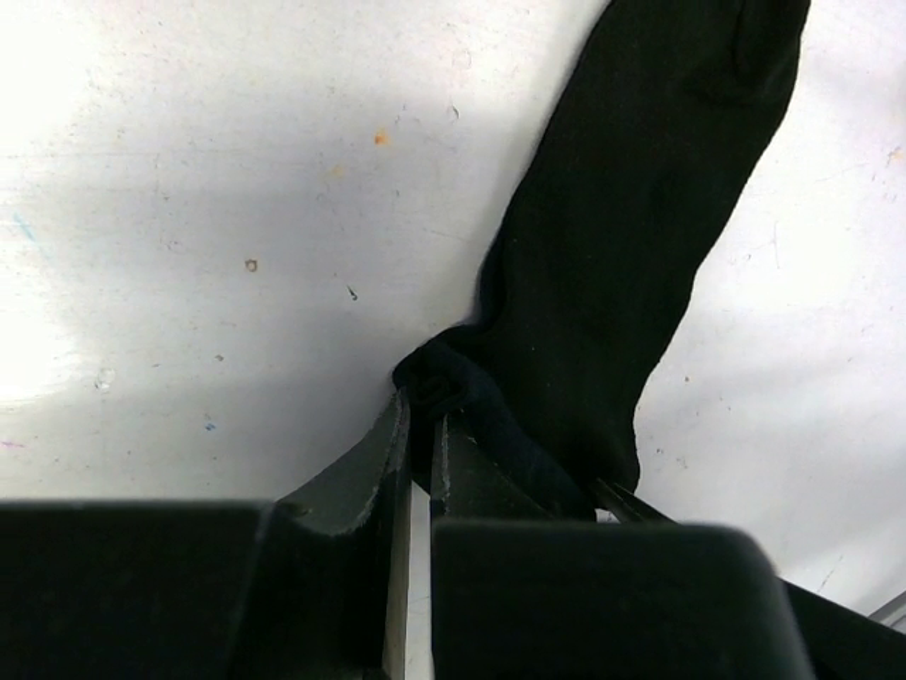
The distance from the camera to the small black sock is 17cm.
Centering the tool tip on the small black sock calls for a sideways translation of 8cm to the right.
